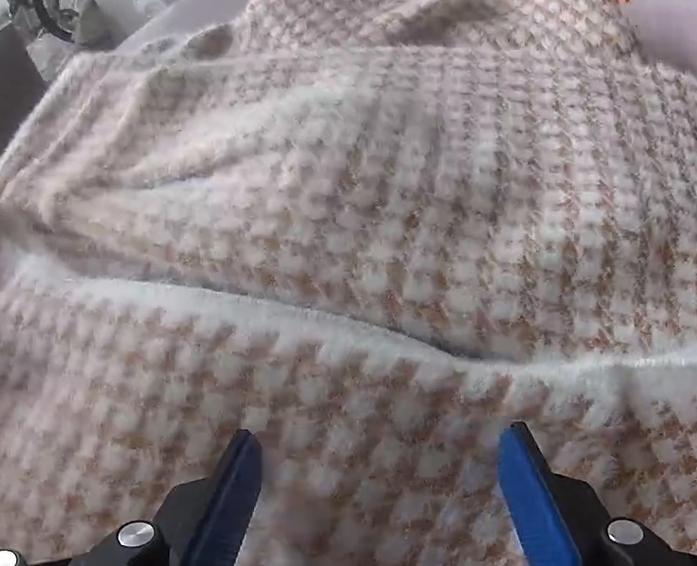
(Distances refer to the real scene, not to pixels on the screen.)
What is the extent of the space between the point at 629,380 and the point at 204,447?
122 millimetres

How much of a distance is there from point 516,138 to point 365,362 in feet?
0.372

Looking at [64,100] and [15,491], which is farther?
[64,100]

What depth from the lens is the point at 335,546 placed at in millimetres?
114

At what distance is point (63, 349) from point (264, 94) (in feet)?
0.502

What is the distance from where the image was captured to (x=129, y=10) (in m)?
1.348

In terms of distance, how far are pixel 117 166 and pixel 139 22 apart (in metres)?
1.527

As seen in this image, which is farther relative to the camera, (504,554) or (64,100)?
(64,100)

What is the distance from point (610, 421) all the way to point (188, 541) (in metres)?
0.109

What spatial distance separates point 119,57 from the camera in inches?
11.81

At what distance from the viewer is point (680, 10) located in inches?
12.07

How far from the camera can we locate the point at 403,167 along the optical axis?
172 millimetres

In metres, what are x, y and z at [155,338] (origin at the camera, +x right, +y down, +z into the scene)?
(-0.064, 0.017, 0.154)

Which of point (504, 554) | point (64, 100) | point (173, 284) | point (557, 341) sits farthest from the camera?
point (64, 100)

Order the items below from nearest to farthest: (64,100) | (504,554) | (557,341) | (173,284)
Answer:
(504,554) → (557,341) → (173,284) → (64,100)

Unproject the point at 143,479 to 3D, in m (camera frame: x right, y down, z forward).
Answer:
(-0.060, 0.055, 0.126)

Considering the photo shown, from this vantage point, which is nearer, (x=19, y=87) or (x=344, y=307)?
(x=344, y=307)

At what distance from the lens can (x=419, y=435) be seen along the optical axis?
0.424 feet

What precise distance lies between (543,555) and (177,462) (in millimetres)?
100

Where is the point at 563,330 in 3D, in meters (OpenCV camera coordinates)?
(0.065, 0.014, 0.139)

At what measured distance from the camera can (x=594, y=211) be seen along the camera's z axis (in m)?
0.156

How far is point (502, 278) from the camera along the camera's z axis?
14.8 cm

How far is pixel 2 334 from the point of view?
6.95 inches
